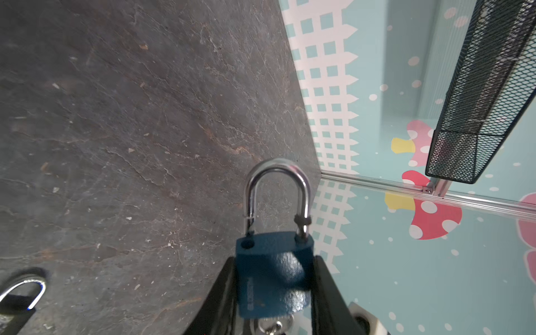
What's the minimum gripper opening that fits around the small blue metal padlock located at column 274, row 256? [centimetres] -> 3.5 cm
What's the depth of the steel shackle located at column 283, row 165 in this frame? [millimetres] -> 90 mm
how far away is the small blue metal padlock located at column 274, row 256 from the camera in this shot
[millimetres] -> 83 mm
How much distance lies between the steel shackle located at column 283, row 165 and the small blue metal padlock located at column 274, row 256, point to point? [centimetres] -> 3.9 cm
